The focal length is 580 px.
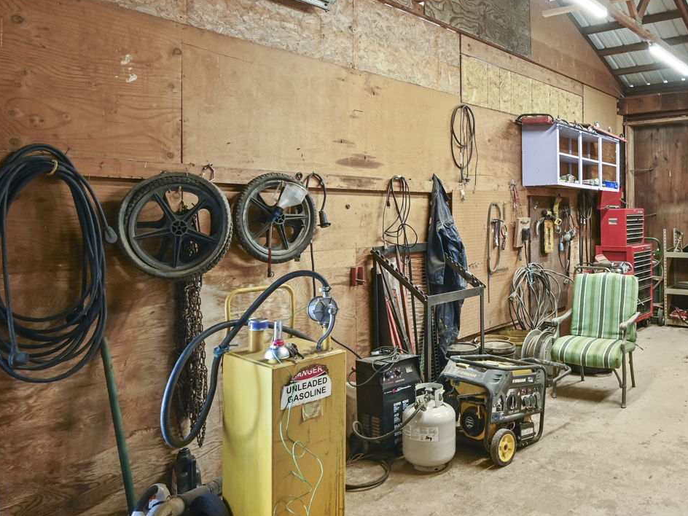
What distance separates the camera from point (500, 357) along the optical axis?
163 inches

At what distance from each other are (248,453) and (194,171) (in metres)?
1.59

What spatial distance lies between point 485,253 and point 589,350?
5.29 feet

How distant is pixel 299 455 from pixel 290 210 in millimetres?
1681

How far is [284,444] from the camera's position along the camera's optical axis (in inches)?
106

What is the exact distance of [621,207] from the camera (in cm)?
757

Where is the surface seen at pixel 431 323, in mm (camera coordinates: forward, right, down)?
(4469, 717, 496)

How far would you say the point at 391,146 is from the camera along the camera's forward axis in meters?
4.66

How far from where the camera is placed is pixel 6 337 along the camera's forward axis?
2.95 meters

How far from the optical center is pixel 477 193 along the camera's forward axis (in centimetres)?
556

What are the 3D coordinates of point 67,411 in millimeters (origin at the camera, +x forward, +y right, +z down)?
(3165, -1262, 717)

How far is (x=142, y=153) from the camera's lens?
3320 millimetres

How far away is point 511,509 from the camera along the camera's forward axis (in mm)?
3055

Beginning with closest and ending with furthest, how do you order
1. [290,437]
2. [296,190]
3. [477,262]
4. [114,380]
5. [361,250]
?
1. [290,437]
2. [114,380]
3. [296,190]
4. [361,250]
5. [477,262]

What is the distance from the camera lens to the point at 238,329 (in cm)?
307

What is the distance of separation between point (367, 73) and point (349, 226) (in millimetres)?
1193

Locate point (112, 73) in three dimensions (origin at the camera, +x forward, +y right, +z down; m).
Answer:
(3.19, -1.12, -0.96)

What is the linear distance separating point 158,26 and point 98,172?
2.84ft

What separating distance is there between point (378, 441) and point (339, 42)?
278 cm

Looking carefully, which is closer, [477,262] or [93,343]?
[93,343]

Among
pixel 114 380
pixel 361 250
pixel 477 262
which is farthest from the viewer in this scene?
pixel 477 262

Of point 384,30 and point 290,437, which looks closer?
point 290,437

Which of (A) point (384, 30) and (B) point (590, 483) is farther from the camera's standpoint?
(A) point (384, 30)
